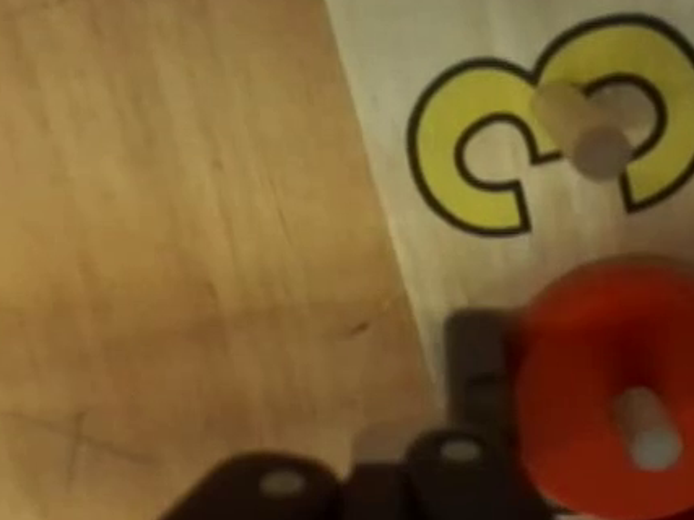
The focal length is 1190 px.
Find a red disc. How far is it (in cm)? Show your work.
Pixel: (628, 325)
Edge pixels: (630, 260), (648, 519)
Apparent span = √((648 - 630)² + (519 - 260)²) = 260 px
Actual span ≈ 3.6 cm
Depth = focal length × actual span / apparent span = 1190 × 3.6 / 260 = 16.5 cm
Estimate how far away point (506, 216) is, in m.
0.175
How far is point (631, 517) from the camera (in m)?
0.165
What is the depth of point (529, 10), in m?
0.166
